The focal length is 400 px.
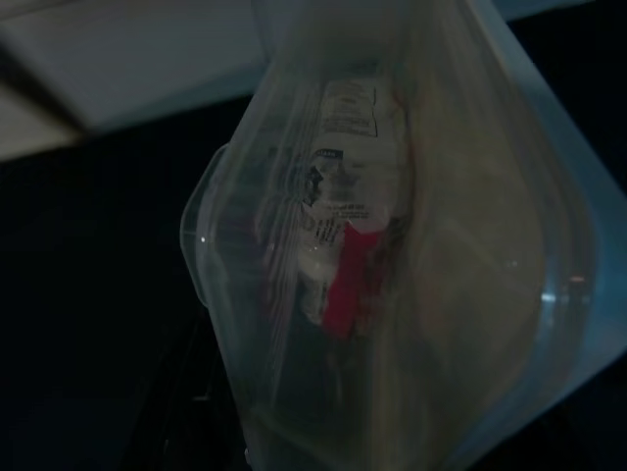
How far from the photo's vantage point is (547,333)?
0.084 metres

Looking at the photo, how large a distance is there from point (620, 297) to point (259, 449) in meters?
0.089

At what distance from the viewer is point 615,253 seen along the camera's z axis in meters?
0.099

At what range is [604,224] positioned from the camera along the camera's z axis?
11.2cm

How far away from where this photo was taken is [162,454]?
61 millimetres

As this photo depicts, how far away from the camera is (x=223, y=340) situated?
77 millimetres

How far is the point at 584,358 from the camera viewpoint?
0.278 ft

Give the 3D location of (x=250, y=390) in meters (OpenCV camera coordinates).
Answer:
(-0.013, 0.031, 0.079)

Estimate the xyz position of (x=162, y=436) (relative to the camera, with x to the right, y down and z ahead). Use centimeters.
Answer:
(-2.4, 3.1, 6.2)

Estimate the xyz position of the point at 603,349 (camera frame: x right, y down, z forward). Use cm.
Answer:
(6.6, 2.6, 8.9)

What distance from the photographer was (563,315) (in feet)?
0.281

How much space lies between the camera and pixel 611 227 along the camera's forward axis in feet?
0.366

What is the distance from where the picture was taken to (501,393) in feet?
0.260
